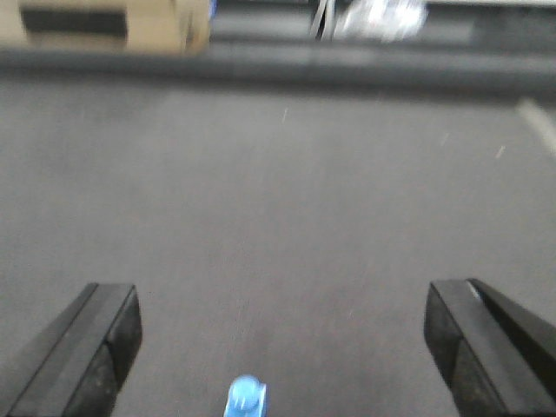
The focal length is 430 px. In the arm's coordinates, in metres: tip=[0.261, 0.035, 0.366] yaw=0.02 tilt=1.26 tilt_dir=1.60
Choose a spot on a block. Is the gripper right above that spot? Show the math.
Block: at (245, 399)
Where the gripper would land: below the image
Error right in the image ≈ -0.030 m
Error up in the image ≈ 0.106 m
Image right, in the arm's axes = (cos(yaw), sin(yaw)) = (cos(0.02), sin(0.02)) = (1.000, 0.020)
Image up, in the arm's axes = (-sin(yaw), cos(yaw)) = (-0.020, 1.000)
Move = error right × image right + error up × image up = -0.030 × (1.000, 0.020) + 0.106 × (-0.020, 1.000) = (-0.032, 0.105) m
Target = tip + move = (0.261, 0.035) + (-0.032, 0.105) = (0.229, 0.140) m
Distance to move = √((-0.032)² + 0.105²) = 0.110 m
Lined up (within 0.02 m)? 0.110 ≥ 0.02, so no
